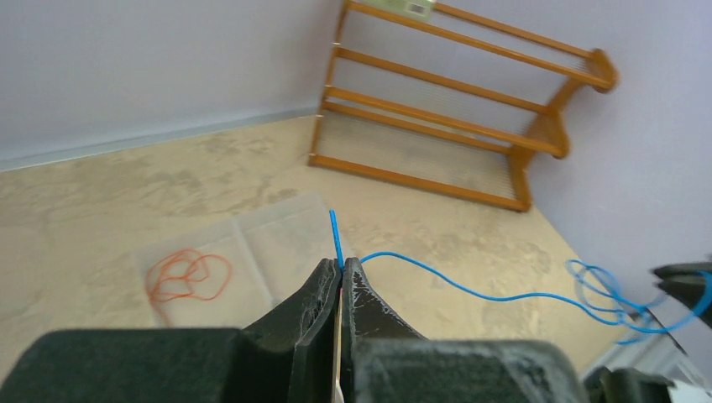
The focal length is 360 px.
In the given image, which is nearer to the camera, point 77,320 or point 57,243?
point 77,320

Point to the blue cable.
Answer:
(335, 232)

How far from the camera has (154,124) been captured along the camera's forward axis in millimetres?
661

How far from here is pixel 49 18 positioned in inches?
18.24

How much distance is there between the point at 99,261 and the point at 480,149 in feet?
2.641

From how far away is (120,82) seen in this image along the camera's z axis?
0.571m

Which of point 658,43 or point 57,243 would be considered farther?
point 658,43

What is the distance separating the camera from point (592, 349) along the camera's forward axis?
2.161 feet

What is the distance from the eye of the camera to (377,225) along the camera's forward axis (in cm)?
68.8

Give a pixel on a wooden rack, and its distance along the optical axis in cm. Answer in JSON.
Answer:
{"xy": [419, 181], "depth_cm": 75.7}

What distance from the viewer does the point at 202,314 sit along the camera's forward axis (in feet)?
1.687

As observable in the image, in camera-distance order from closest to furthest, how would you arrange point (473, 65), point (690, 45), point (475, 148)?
point (690, 45), point (473, 65), point (475, 148)

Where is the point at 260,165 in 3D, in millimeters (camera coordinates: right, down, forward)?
(-194, -75, 695)

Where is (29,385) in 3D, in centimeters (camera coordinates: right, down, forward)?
(-2.8, 1.5, 3.0)

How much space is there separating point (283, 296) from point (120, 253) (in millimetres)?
250

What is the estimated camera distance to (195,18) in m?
0.549

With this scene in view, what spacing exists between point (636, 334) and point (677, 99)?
1.463ft

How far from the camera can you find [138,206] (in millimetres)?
584

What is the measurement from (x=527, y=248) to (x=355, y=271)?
2.395 feet
